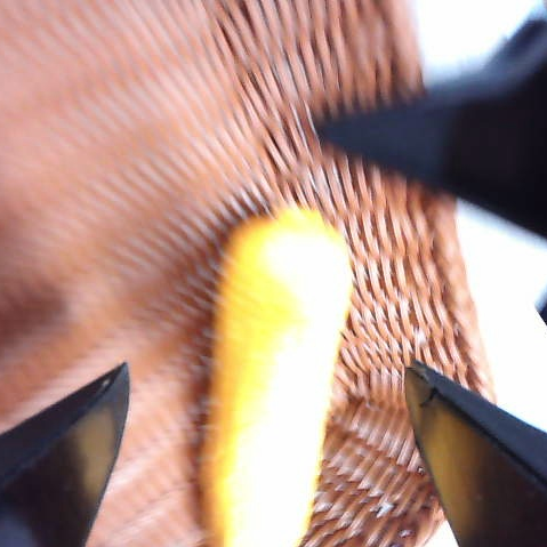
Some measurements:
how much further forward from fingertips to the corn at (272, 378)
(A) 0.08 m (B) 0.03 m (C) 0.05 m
C

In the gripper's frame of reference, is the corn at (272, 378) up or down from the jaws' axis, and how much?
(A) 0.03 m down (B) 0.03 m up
A

